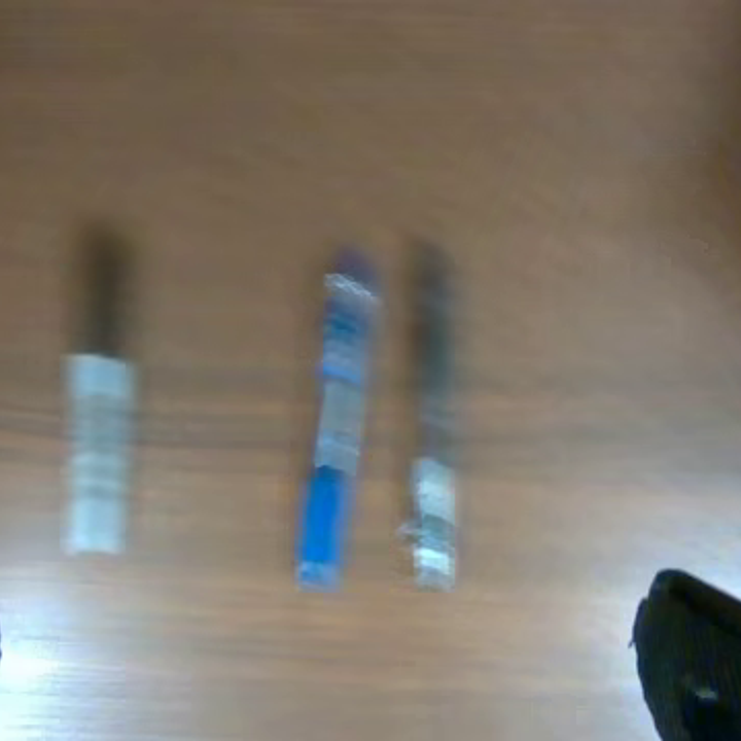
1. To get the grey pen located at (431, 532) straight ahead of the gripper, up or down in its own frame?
down
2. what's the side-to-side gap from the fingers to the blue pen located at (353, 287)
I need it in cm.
right: 1.2 cm
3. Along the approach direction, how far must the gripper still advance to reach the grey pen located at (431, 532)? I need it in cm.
16.3 cm
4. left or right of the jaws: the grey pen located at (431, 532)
right
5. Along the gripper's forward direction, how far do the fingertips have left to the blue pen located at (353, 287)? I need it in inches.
7.8 in
